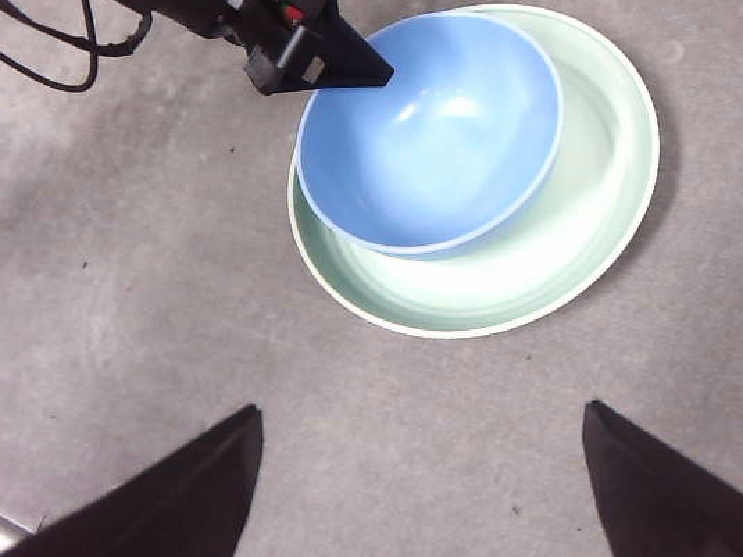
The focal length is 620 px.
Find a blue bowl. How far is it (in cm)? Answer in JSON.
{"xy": [415, 164], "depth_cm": 36.2}
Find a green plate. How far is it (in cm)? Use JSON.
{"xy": [489, 289], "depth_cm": 32.3}
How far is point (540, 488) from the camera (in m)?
0.287
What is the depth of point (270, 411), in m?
0.338
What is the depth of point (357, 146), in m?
0.356
